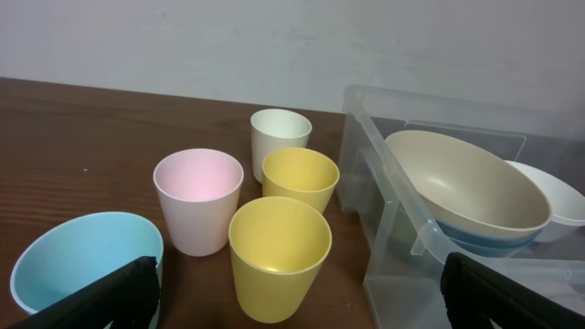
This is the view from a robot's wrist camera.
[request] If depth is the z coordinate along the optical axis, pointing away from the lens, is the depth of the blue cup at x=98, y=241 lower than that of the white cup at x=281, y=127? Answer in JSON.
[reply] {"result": "yes"}
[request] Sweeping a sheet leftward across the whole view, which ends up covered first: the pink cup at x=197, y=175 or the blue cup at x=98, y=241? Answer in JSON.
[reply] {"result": "the pink cup"}
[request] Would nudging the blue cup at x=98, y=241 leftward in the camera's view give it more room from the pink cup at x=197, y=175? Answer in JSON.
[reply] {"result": "yes"}
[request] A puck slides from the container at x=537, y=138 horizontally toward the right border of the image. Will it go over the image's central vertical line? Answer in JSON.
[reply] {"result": "no"}
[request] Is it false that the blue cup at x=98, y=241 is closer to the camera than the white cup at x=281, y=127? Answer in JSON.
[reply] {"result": "no"}
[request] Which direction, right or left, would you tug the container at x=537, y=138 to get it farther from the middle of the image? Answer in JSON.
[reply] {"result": "right"}
